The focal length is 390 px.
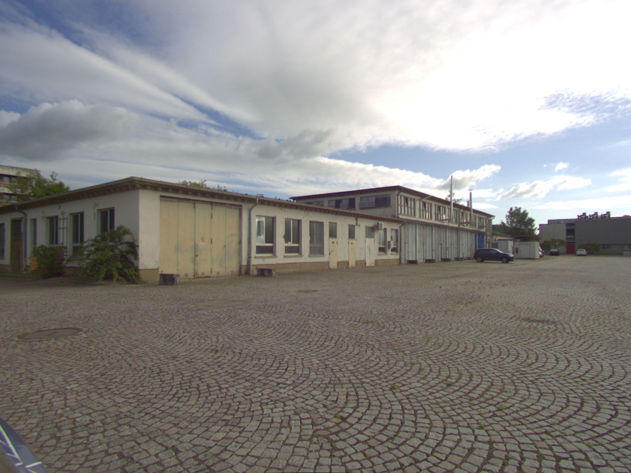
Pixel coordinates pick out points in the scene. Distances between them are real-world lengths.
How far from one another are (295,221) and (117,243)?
1181cm

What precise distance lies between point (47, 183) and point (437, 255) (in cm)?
5632

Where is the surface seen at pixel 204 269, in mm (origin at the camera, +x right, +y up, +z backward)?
(-5365, -1557, -19084)

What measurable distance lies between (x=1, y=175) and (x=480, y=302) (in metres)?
82.7

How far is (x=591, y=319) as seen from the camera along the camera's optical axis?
25.0 feet

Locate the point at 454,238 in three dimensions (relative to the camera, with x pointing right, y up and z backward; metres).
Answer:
(18.79, -0.28, -53.06)

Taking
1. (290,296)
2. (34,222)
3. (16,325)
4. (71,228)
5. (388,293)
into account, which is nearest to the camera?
(16,325)

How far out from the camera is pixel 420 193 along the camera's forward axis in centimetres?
4159

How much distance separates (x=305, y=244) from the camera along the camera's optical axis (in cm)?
2534

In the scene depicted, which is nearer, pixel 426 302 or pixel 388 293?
pixel 426 302

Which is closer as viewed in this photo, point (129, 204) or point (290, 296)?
point (290, 296)

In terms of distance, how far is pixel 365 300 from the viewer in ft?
36.2

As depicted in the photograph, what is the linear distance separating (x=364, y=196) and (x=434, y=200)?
10894 millimetres

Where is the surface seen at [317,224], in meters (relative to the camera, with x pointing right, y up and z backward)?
(0.14, 0.81, -26.66)

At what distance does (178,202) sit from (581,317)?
15.7 m

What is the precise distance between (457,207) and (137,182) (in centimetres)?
4579

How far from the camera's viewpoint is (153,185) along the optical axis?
16.4m

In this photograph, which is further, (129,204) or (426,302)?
(129,204)

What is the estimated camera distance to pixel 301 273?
2360 centimetres

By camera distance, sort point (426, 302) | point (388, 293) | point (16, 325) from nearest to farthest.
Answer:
point (16, 325) < point (426, 302) < point (388, 293)

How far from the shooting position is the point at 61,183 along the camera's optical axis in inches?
2307

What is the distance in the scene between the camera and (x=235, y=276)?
67.7ft

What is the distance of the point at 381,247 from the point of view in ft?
113
